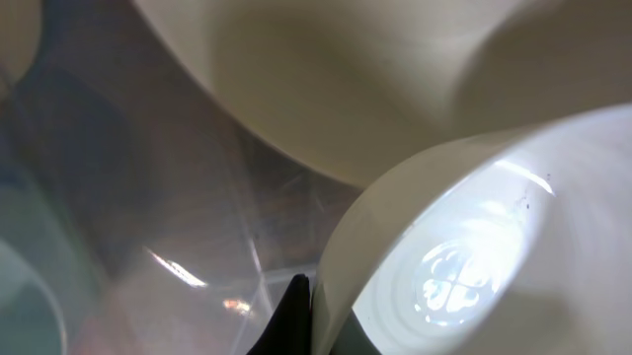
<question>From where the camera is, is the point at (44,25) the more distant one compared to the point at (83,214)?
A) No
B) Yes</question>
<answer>A</answer>
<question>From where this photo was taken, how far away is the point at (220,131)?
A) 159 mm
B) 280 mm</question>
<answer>A</answer>
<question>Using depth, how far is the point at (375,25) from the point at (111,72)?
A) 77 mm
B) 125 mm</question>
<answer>B</answer>
